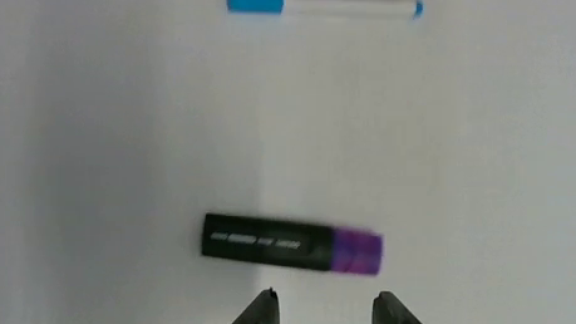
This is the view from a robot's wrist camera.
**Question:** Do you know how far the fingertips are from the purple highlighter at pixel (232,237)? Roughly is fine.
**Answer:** 13 cm

